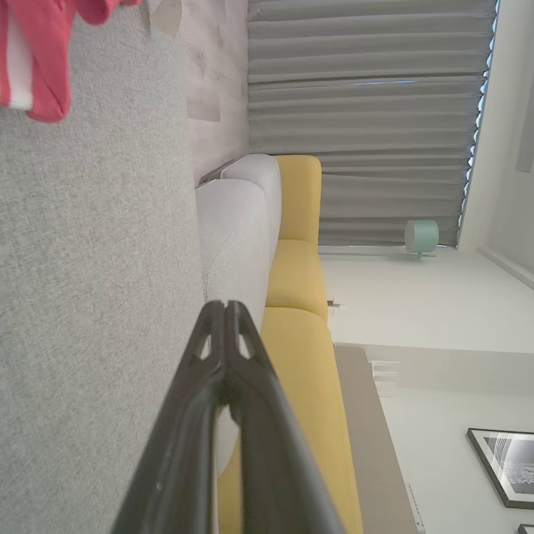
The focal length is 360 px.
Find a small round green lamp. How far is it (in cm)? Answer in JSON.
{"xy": [420, 236], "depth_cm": 305.5}
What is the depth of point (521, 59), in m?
2.912
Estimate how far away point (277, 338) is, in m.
1.531
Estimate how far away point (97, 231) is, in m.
0.189
